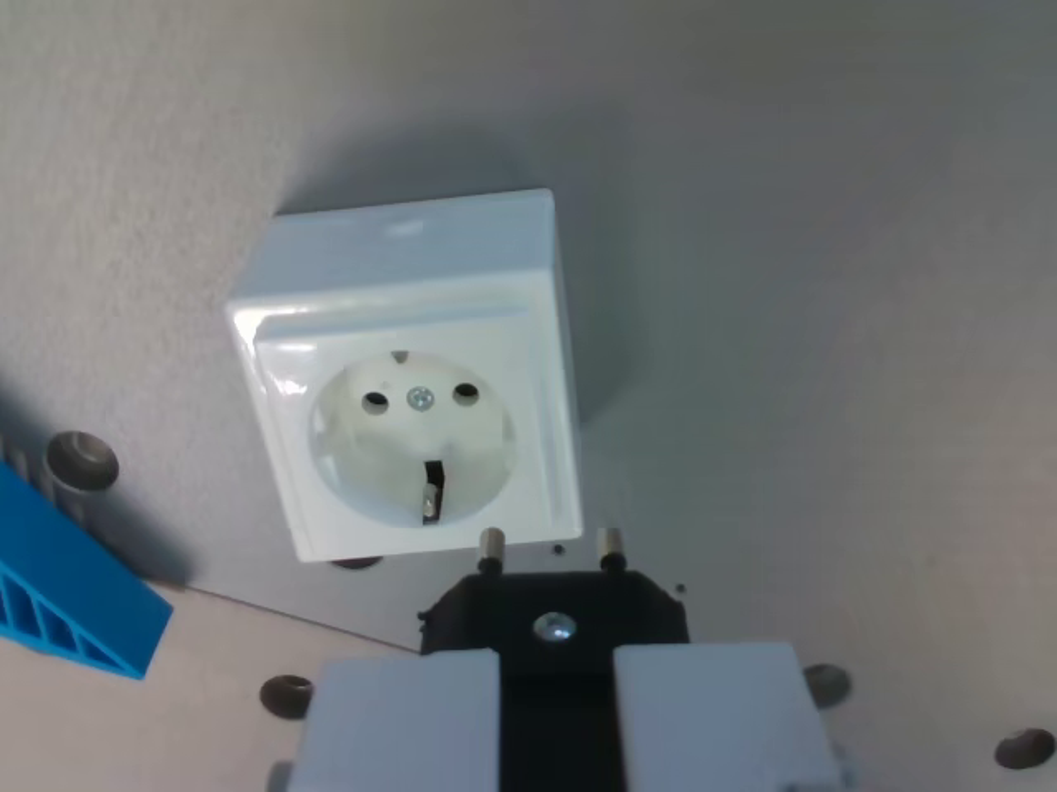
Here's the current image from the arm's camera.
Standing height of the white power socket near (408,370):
5 centimetres
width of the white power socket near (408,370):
6 centimetres
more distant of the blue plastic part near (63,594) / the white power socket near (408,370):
the blue plastic part
